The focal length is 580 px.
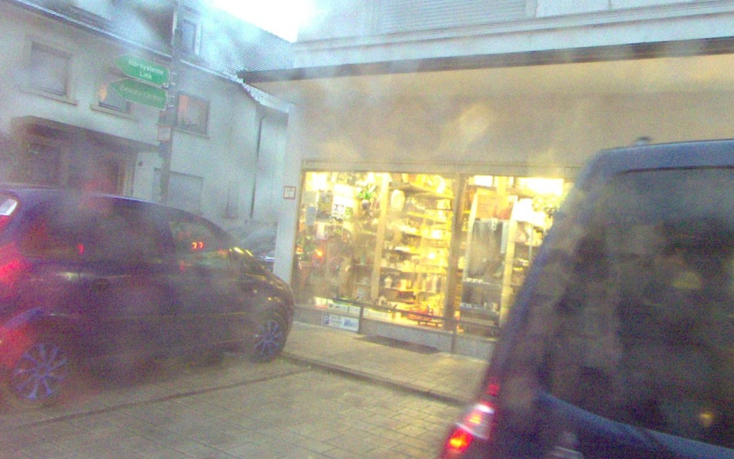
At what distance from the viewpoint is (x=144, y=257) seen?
5.07m

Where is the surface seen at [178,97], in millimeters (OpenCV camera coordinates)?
(-2450, -1646, 7912)

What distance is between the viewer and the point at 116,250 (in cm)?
516

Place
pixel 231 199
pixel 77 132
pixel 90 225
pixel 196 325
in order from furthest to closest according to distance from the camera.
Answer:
1. pixel 231 199
2. pixel 77 132
3. pixel 196 325
4. pixel 90 225

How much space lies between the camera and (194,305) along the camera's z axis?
5.53 meters

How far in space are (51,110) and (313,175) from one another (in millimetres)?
11581

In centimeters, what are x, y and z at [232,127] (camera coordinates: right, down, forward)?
(-506, -367, 2270)

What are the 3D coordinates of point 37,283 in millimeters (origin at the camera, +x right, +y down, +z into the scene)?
(-2319, 369, 4274)

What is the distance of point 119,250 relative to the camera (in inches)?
199

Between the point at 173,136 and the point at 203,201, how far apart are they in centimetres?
1445

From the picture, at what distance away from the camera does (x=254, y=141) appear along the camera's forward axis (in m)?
21.9

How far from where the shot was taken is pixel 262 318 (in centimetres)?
653

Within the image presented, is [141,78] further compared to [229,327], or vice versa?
[141,78]

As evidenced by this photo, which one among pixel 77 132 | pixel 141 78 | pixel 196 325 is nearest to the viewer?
pixel 196 325

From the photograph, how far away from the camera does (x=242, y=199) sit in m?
22.0

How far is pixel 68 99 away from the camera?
18162 millimetres

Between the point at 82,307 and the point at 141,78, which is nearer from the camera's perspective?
the point at 82,307

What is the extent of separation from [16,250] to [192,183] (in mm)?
17905

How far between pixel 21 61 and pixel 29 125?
1.71 metres

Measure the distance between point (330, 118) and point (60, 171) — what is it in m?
12.2

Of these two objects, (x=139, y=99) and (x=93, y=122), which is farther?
(x=93, y=122)

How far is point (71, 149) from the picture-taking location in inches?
722

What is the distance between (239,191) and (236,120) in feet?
8.46
